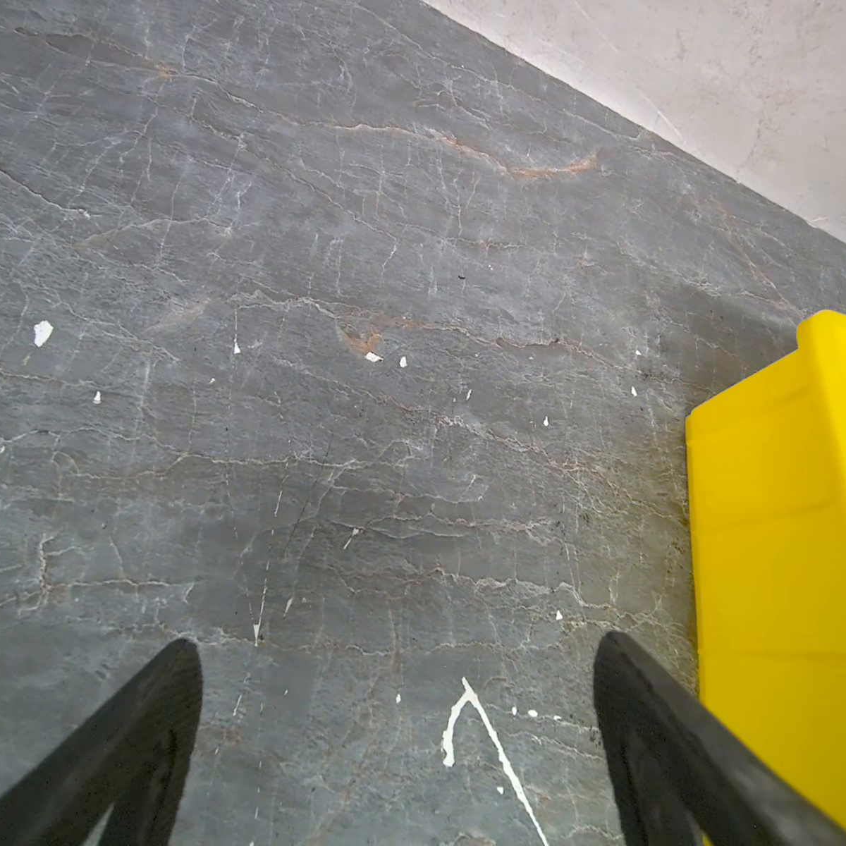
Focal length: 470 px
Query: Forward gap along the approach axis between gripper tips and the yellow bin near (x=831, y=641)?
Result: 3.8 cm
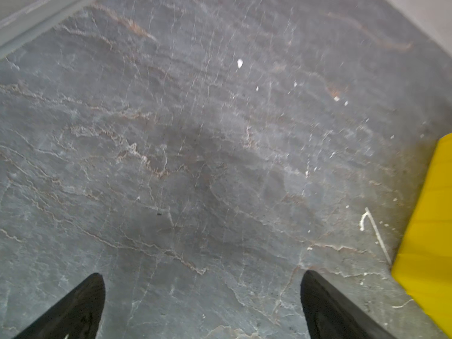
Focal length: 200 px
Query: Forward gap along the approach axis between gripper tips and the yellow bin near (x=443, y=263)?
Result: 5.6 cm
